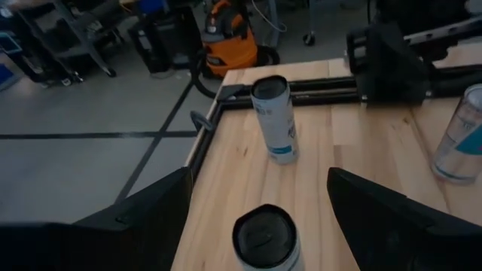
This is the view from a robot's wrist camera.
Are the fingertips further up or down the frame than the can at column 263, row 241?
In the frame, the fingertips appear further up.
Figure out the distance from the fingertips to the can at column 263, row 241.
Distance is 10.9 cm.
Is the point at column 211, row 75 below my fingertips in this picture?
No.
